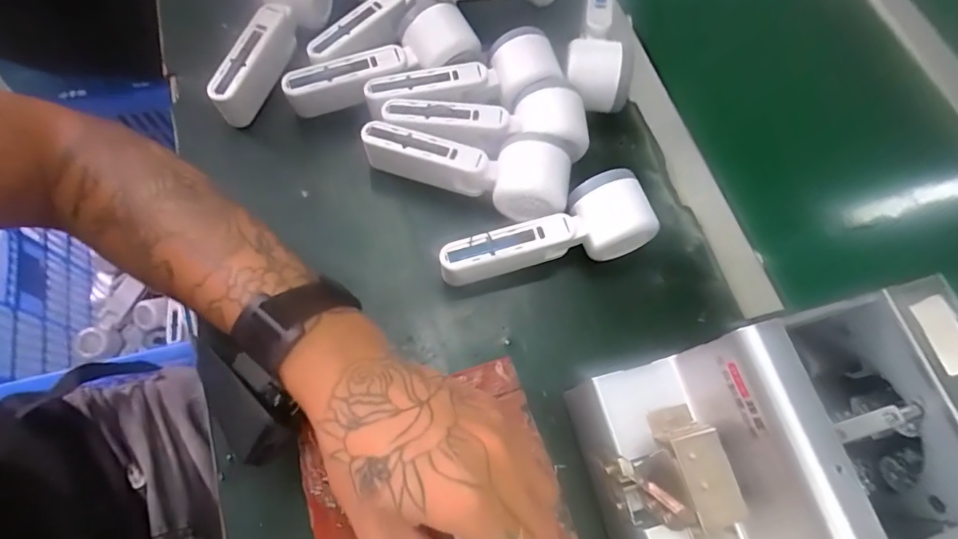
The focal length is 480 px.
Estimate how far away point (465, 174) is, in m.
0.359
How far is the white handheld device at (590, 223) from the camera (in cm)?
37.1
